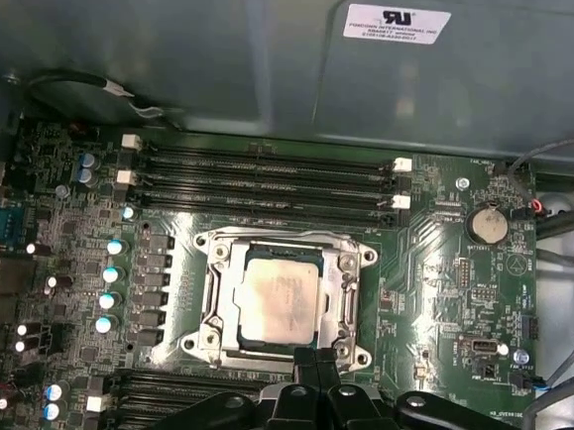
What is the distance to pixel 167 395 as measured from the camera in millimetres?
206

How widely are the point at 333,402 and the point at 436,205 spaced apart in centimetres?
14.9

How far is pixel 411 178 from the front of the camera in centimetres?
22.6

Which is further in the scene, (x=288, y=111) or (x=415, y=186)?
(x=415, y=186)

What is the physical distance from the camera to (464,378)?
0.693 feet

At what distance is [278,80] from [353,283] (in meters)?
0.11

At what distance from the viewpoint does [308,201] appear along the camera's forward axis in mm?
222

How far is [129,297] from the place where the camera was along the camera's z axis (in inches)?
8.46

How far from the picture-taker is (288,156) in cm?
22.5

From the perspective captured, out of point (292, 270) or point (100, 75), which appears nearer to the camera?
point (100, 75)

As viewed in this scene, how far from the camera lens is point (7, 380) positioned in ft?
0.63

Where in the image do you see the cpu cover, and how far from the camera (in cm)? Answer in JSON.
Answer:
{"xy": [348, 294], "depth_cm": 21.1}

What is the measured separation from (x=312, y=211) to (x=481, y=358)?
12.2 centimetres

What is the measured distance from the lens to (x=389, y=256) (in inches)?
8.65

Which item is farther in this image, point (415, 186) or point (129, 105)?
point (415, 186)

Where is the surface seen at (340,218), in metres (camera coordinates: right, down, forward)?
(0.030, 0.002, 0.219)

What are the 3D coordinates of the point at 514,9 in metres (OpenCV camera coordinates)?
(0.063, -0.057, 0.107)

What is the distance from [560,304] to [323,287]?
0.480ft

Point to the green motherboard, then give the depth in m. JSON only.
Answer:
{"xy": [442, 300], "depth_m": 0.217}
